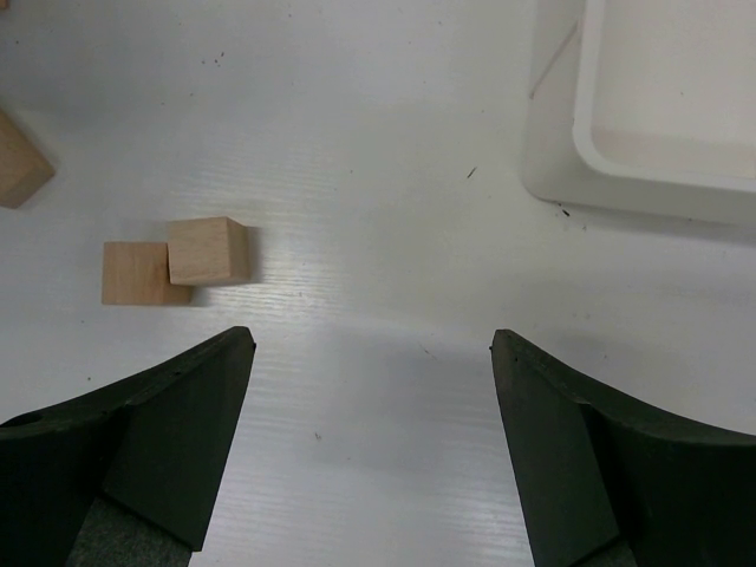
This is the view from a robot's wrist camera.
Input: In image coordinates, must the brown block at column 135, row 266 move up or down to reach the light-tan block at column 25, row 168?
Output: Up
Input: Does the brown block at column 135, row 266 have to be shifted right or left in the frame to come in line with the gripper?
Output: Right
Input: Does the light-tan block at column 25, row 168 show up to the left of the hand in the frame? (Y/N)
Output: Y
Input: If the gripper moves 2.1 inches forward, will its fingertips overshoot the light-tan block at column 25, row 168? (Y/N)
Output: N
